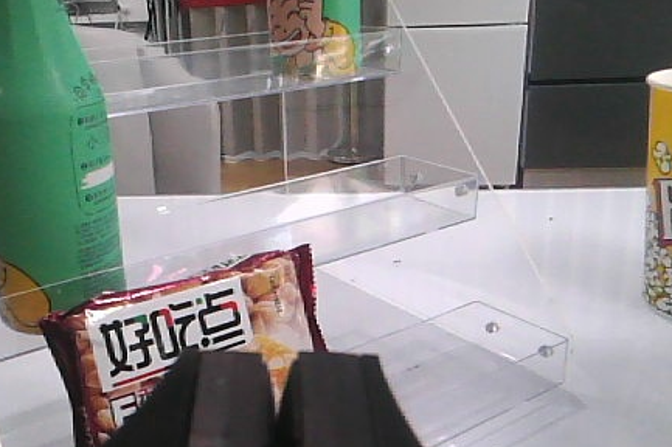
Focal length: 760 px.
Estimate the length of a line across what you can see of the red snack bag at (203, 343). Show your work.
Real size ≈ 13.2 cm
Opposite edges: (65, 383), (314, 312)
Size in pixels = √((314 - 65)² + (383 - 312)²) = 259 px
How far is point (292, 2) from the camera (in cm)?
51.0
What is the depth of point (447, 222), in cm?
52.0
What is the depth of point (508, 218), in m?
0.794
